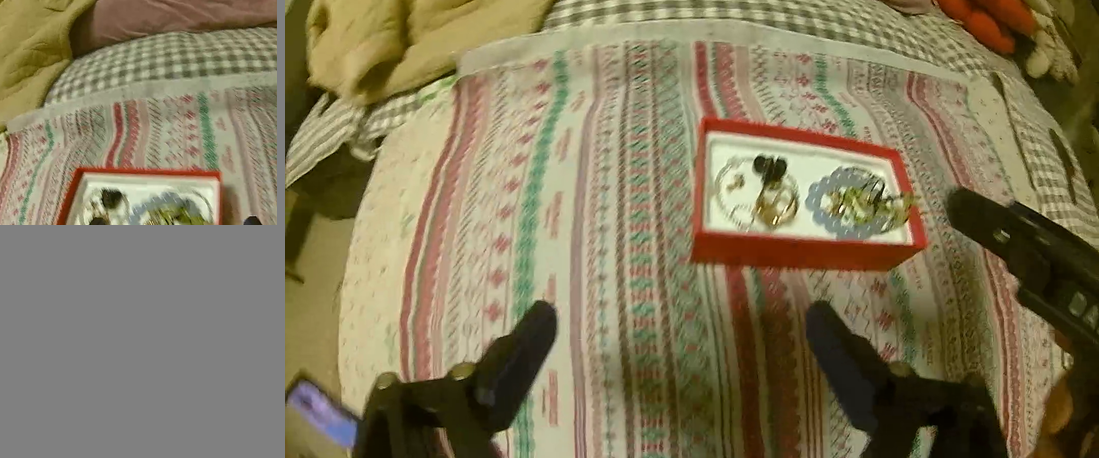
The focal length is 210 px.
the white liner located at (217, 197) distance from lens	19 centimetres.
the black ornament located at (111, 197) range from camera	23 centimetres.
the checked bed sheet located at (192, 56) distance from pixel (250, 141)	22 centimetres.
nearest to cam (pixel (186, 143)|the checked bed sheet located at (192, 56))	Pixel (186, 143).
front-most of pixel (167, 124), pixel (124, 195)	Pixel (124, 195).
